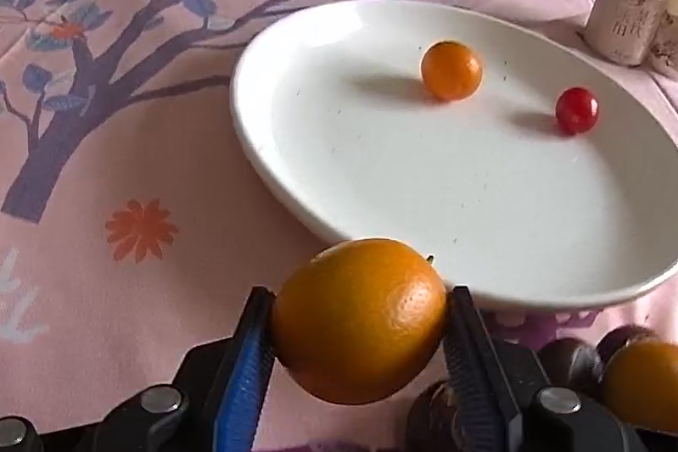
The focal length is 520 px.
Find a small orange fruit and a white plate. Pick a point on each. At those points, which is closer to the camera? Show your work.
Small orange fruit: pixel (451, 70), depth: about 29.9 cm
White plate: pixel (451, 202), depth: about 24.8 cm
Compare the depths: 24.8 < 29.9
Answer: white plate
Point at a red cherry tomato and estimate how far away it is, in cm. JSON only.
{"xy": [575, 111], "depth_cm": 30.1}
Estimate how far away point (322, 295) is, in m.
0.103
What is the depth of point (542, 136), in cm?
30.7
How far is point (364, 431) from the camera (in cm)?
16.4
